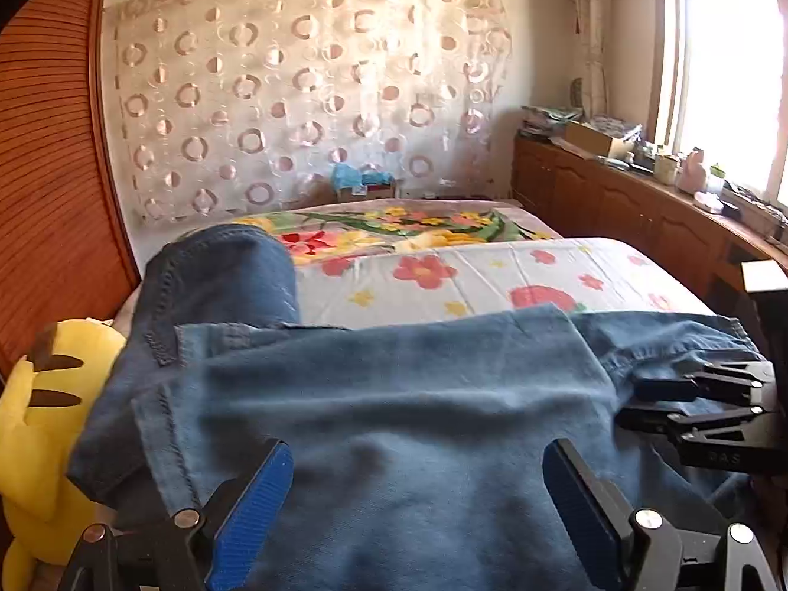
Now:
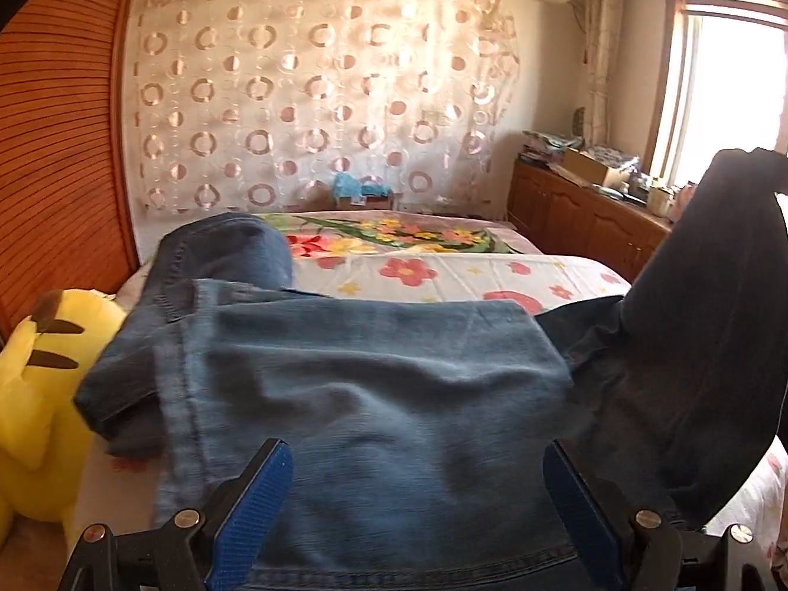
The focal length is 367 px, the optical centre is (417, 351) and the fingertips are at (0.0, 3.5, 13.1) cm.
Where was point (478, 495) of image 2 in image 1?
[517, 551]
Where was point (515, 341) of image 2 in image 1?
[558, 357]
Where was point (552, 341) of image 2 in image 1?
[595, 352]
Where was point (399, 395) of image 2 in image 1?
[433, 439]
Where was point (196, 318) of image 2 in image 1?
[181, 379]
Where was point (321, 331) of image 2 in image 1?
[333, 372]
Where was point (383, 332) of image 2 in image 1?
[408, 363]
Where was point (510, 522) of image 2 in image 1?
[549, 582]
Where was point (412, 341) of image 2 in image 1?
[442, 370]
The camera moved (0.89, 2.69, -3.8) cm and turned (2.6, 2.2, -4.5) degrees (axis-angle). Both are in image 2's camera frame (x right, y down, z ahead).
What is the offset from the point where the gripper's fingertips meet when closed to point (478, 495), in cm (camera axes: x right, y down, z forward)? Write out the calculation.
Match in image 1: (517, 551)
Lens distortion: too large to triangulate
Estimated depth ≈ 17.5 cm
Right of the camera ≈ 3.1 cm
Down from the camera ≈ 7.3 cm
Offset = (right, down, depth) - fingertips = (3.1, 7.3, 17.5) - (0.0, 3.5, 13.1) = (3.1, 3.8, 4.4) cm
Is that point where the fingertips would close? no
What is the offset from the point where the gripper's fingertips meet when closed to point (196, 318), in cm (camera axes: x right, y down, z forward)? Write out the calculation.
Match in image 1: (181, 379)
Lens distortion: too large to triangulate
Estimated depth ≈ 17.2 cm
Right of the camera ≈ -12.0 cm
Down from the camera ≈ -1.8 cm
Offset = (right, down, depth) - fingertips = (-12.0, -1.8, 17.2) - (0.0, 3.5, 13.1) = (-12.0, -5.3, 4.1) cm
Is that point where the fingertips would close? no
